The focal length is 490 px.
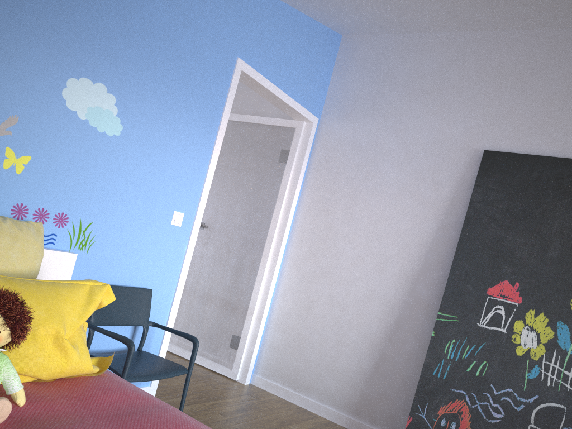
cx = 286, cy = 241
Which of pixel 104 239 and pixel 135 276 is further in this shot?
pixel 135 276

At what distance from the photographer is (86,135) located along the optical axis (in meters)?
2.29

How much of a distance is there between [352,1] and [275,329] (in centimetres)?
234

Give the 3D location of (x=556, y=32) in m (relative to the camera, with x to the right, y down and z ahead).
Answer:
(1.68, -1.30, 3.07)

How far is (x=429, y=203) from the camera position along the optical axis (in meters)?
3.32

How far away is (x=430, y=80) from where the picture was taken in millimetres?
3457

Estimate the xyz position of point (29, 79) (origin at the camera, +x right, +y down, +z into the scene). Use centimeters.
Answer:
(-106, -67, 204)

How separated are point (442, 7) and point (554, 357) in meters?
2.11

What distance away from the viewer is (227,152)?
4.15m

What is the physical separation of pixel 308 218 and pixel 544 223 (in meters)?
1.62

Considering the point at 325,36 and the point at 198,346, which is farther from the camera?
the point at 325,36

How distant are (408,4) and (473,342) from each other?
6.73ft

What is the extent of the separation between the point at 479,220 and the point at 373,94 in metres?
1.27

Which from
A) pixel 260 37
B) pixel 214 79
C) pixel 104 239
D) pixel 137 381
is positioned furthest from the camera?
pixel 260 37

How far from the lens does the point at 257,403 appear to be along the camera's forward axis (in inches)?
134

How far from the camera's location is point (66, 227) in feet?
7.56

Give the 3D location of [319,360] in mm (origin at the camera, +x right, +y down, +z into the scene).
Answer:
(244, 855, 3575)

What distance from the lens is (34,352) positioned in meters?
1.49

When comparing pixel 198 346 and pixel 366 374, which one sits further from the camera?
pixel 366 374

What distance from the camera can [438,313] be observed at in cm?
305

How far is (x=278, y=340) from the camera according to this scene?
3782 mm

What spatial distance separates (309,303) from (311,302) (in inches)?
0.6

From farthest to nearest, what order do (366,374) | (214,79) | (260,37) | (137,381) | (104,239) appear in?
(366,374) → (260,37) → (214,79) → (104,239) → (137,381)
